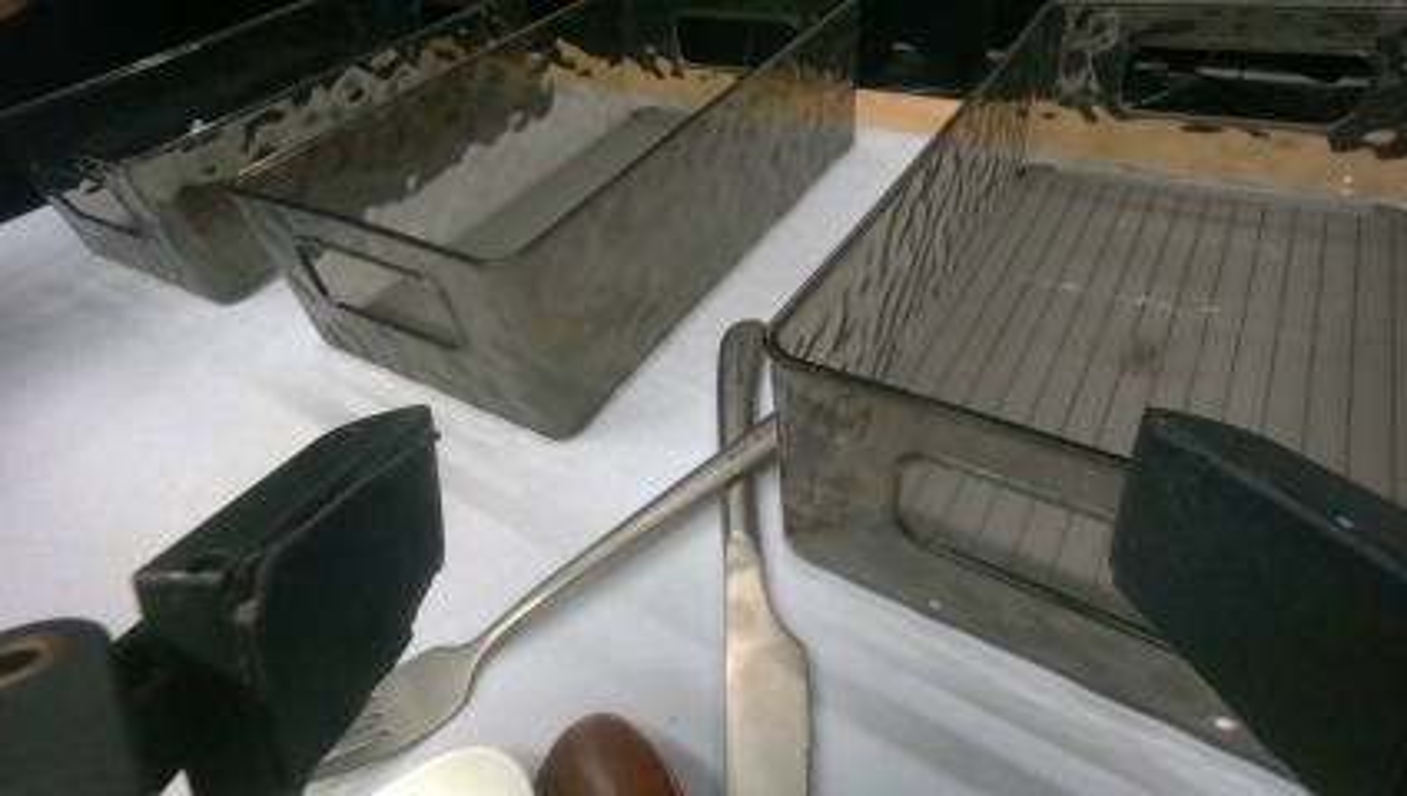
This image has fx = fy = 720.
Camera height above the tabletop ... 0.181 m
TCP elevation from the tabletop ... 0.099 m
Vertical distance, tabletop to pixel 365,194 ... 0.045 m
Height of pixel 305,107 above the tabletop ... 0.067 m
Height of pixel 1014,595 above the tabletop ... 0.028 m
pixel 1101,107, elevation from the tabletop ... 0.031 m
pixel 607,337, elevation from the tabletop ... 0.026 m
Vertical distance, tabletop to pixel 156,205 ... 0.056 m
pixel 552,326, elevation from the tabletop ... 0.048 m
